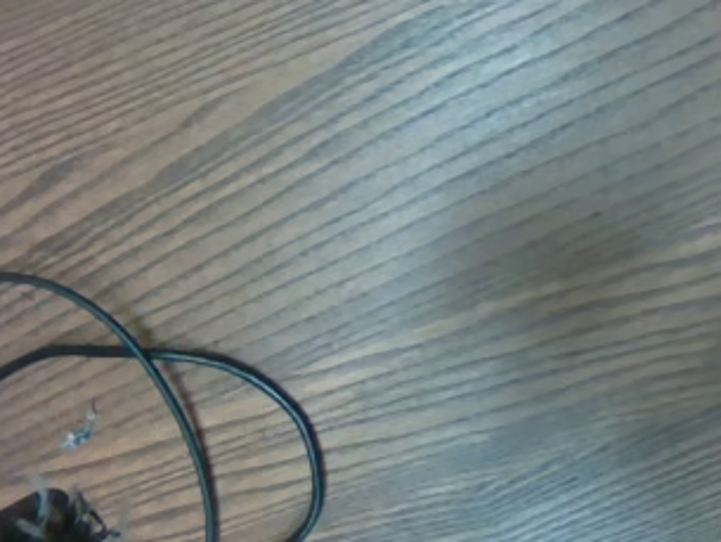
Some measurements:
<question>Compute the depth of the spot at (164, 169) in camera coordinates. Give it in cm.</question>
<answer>approx. 34.2 centimetres</answer>
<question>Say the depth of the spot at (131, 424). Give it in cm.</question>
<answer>approx. 36.0 centimetres</answer>
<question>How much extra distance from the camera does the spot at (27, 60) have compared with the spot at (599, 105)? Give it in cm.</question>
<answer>approx. 5.4 centimetres</answer>
